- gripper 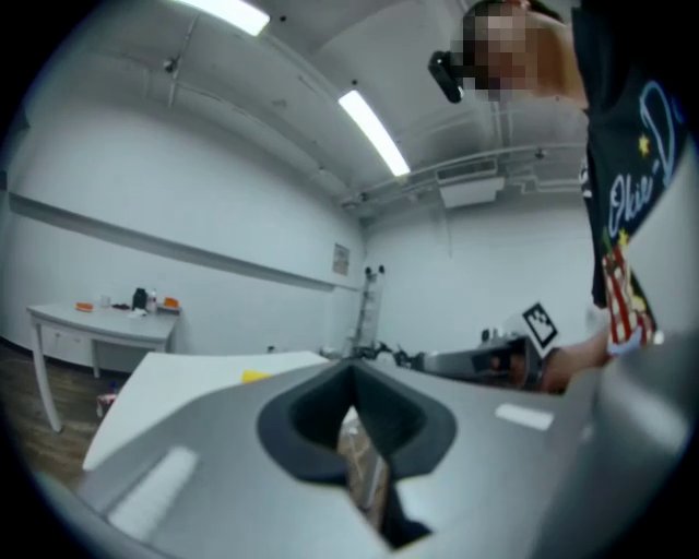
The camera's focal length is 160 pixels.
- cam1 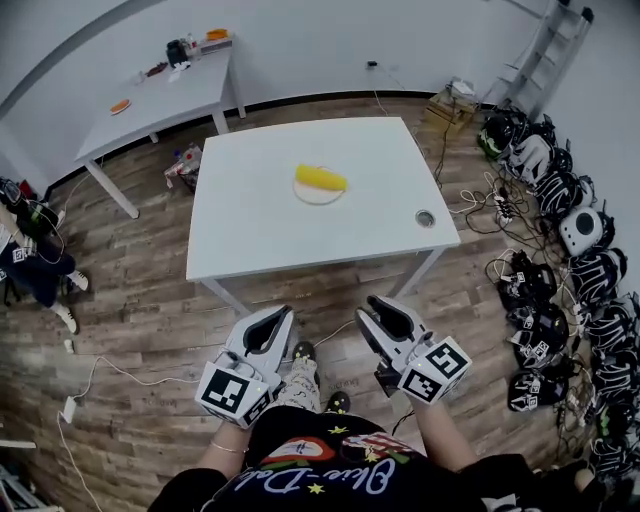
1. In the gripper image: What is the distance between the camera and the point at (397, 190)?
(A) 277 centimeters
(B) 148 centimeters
(A) 277 centimeters
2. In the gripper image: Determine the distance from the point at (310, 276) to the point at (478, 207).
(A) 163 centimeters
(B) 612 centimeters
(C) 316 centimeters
(C) 316 centimeters
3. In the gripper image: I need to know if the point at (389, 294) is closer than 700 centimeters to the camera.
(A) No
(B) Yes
(B) Yes
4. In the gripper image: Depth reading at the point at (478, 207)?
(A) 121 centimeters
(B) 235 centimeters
(B) 235 centimeters
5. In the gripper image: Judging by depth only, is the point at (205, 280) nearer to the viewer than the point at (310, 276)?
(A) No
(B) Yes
(B) Yes
